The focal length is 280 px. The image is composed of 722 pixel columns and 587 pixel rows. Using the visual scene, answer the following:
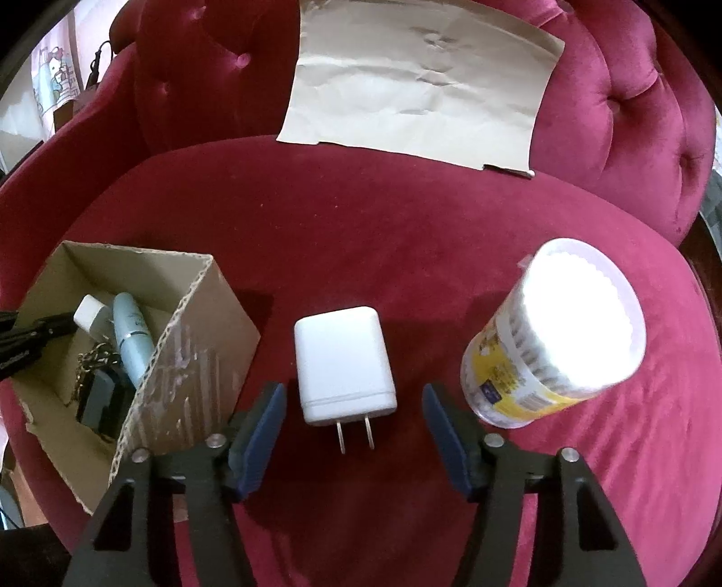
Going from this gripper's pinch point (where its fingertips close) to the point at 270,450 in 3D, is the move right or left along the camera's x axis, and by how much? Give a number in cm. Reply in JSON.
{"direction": "left", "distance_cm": 3.2}

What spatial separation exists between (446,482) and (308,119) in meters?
0.37

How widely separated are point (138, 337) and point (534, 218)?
0.31 m

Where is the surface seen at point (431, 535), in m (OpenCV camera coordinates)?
(0.036, 0.105, 0.097)

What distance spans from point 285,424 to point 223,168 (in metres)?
0.29

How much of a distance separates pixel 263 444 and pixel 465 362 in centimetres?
10.3

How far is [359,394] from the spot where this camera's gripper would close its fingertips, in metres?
0.02

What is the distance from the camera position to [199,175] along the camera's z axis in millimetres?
267

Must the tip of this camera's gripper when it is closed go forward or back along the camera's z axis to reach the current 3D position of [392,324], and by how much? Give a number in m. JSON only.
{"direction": "forward", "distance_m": 0.025}

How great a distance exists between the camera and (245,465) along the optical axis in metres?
0.07

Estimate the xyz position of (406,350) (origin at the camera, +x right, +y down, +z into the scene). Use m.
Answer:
(0.027, 0.019, 0.146)

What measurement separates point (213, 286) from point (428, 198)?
18.3 cm

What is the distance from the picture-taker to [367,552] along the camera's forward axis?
0.309 ft

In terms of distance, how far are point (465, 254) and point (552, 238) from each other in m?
0.09

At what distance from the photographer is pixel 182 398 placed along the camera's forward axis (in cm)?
9.0

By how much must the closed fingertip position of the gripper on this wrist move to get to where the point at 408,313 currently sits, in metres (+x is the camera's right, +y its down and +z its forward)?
(0.029, -0.037, 0.028)

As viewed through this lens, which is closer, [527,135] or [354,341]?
[354,341]

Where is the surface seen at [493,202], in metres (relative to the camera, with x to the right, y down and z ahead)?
(0.122, -0.099, 0.209)

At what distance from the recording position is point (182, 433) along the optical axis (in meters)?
0.09

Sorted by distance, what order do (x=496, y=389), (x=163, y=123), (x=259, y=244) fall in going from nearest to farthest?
(x=496, y=389), (x=259, y=244), (x=163, y=123)

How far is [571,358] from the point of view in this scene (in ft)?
0.21

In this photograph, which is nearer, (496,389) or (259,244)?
(496,389)

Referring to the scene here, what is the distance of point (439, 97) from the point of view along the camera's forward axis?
23.7 centimetres

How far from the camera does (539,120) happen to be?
0.711 ft

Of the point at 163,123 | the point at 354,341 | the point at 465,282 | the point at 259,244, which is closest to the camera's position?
the point at 354,341

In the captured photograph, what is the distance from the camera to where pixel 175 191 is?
25.3cm
